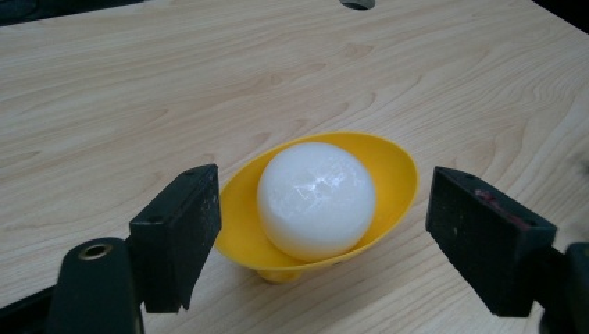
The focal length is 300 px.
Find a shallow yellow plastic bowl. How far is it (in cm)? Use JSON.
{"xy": [243, 245], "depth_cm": 16.6}
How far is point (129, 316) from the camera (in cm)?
4.7
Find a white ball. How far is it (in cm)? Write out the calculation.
Pixel: (316, 187)
Opposite edges: (302, 143), (330, 256)
Size in the image = √((330 − 302)² + (256 − 143)²) = 116 px
Real size ≈ 6.5 cm
Depth = focal length × real size ÷ size in the image = 300 × 6.5 ÷ 116 = 16.8 cm
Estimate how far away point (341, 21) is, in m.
0.364
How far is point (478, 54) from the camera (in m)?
0.352
